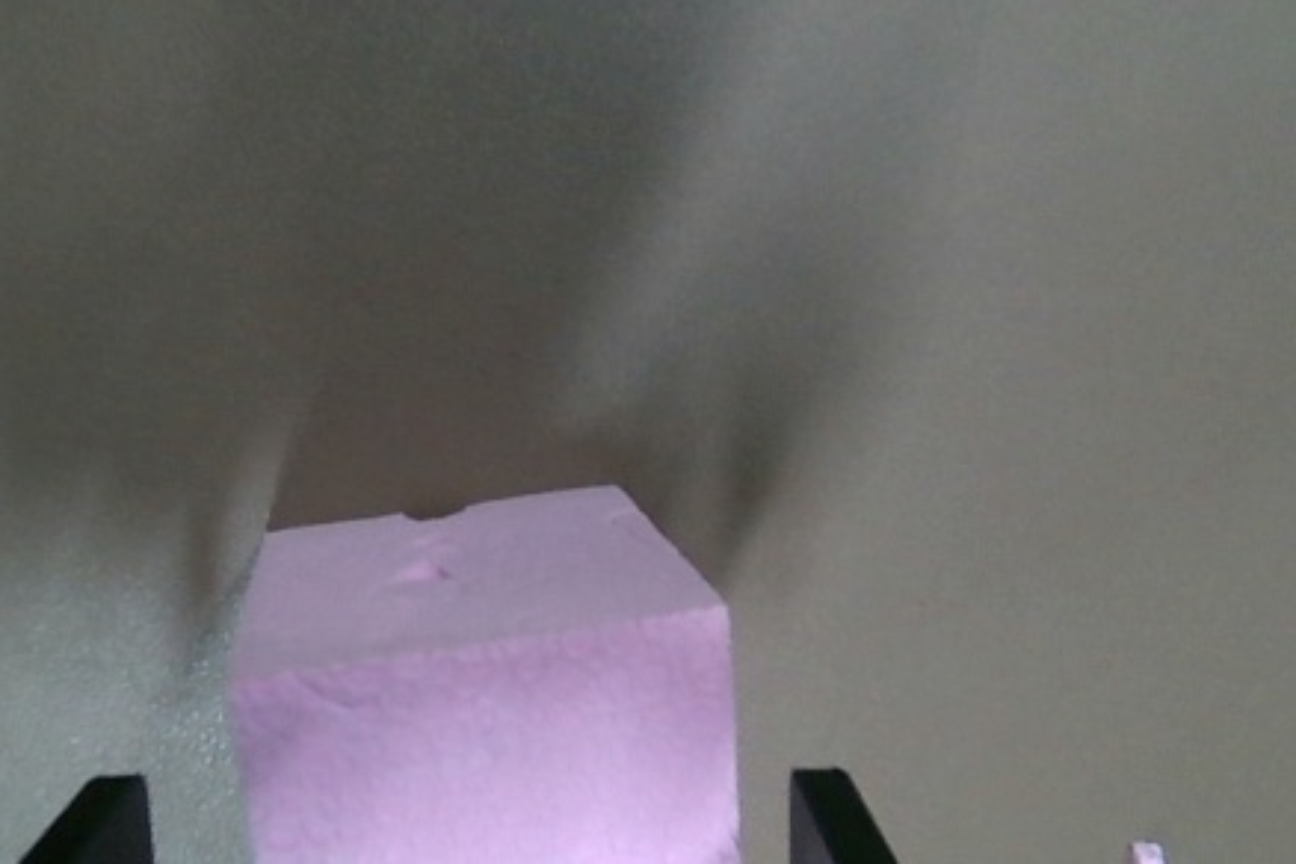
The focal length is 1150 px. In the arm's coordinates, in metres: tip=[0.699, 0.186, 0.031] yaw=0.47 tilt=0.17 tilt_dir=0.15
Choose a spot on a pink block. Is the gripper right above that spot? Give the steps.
Pink block: at (486, 693)
Going straight down, the gripper lands at: (472, 791)
Error right in the picture ≈ -0.001 m
Error up in the picture ≈ 0.027 m
Picture right, in the arm's axes = (cos(yaw), sin(yaw)) = (cos(0.47), sin(0.47)) = (0.892, 0.453)
Picture up, in the arm's axes = (-sin(yaw), cos(yaw)) = (-0.453, 0.892)
Move = error right × picture right + error up × picture up = -0.001 × (0.892, 0.453) + 0.027 × (-0.453, 0.892) = (-0.013, 0.024) m
Goal = tip + move = (0.699, 0.186) + (-0.013, 0.024) = (0.686, 0.210) m
Length of the move = √((-0.013)² + 0.024²) = 0.027 m
Lined up (within 0.02 m)? 0.027 ≥ 0.02, so no
